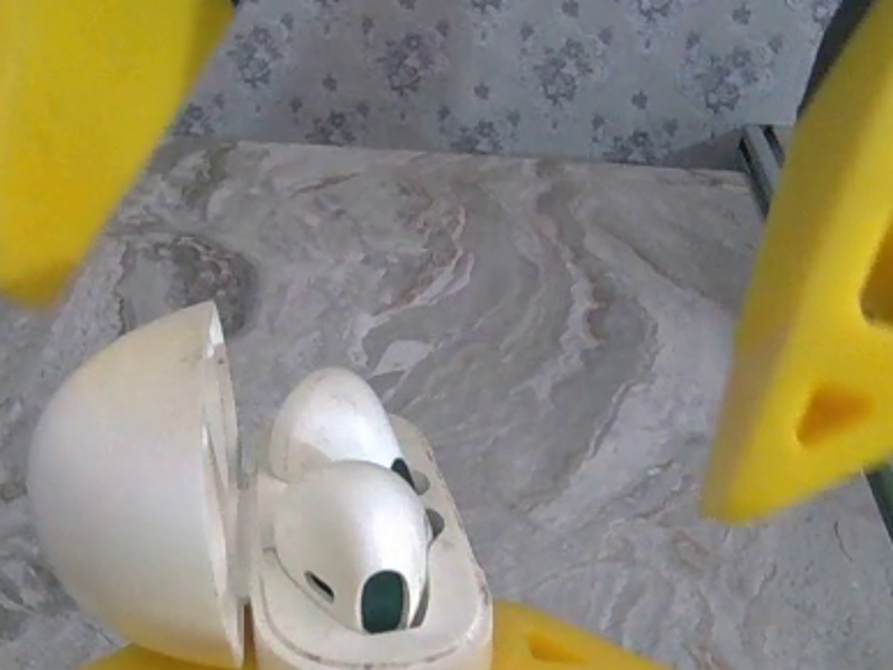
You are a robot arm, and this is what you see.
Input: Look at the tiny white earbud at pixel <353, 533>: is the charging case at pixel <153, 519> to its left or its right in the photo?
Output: left
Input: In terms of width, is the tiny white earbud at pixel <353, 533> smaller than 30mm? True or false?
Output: true
